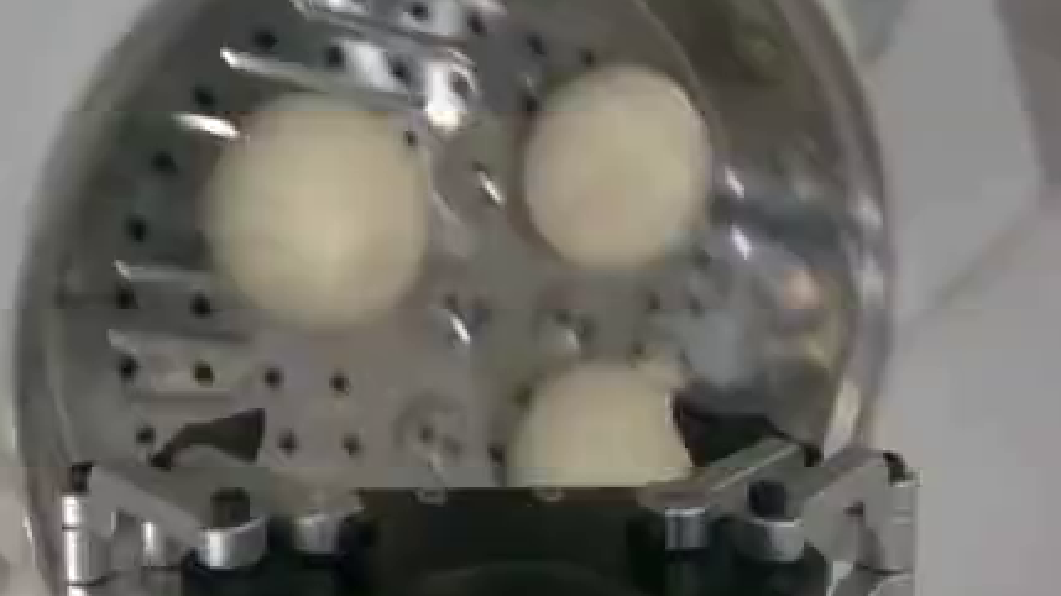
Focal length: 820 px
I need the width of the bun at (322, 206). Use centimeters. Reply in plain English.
The physical width of the bun at (322, 206) comes out to 6.9 centimeters.
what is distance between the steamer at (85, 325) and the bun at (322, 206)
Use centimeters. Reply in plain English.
The straight-line distance between the steamer at (85, 325) and the bun at (322, 206) is 9.1 centimeters.
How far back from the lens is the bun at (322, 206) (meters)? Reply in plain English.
The estimated depth of the bun at (322, 206) from the camera is 0.239 meters.
